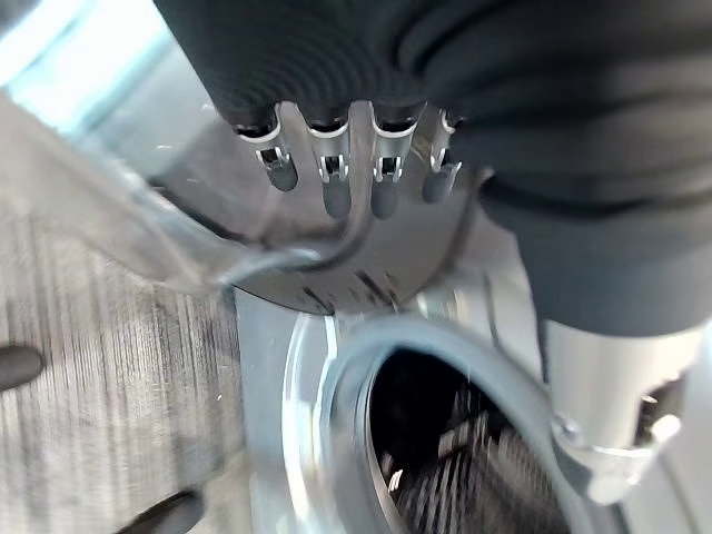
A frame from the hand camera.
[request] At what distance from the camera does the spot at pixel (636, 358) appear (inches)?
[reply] 2.6 in
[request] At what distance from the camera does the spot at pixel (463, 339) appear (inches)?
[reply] 11.3 in
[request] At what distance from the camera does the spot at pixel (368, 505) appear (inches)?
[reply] 17.0 in
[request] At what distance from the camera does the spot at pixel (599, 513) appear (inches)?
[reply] 8.5 in
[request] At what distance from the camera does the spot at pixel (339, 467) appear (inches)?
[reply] 18.0 in
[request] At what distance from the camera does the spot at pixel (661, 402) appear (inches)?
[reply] 2.7 in
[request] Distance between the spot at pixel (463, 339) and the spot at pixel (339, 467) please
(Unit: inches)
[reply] 11.1 in
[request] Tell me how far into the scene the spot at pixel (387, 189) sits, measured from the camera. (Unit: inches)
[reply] 6.6 in
